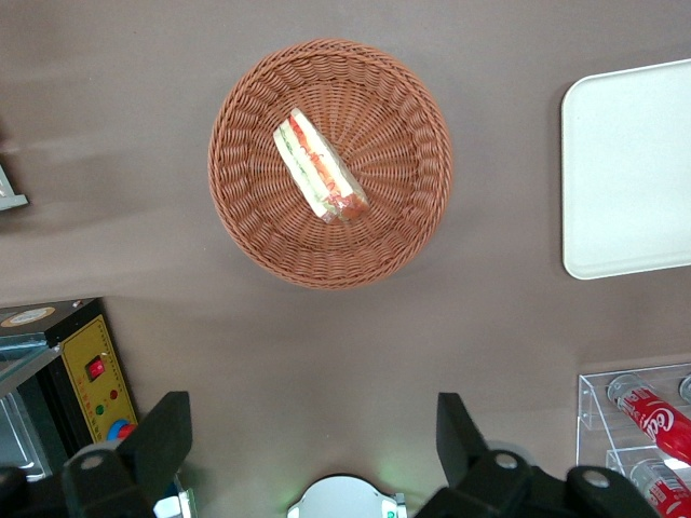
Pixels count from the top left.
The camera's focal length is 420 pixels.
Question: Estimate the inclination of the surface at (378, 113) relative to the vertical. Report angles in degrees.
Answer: 83°

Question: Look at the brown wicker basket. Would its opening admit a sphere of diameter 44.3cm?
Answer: No

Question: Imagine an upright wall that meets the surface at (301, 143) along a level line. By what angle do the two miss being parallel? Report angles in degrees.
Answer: 44°

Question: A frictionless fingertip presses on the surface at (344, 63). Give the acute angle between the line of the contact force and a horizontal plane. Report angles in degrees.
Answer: 24°

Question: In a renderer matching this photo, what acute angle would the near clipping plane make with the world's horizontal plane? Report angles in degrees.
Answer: 17°

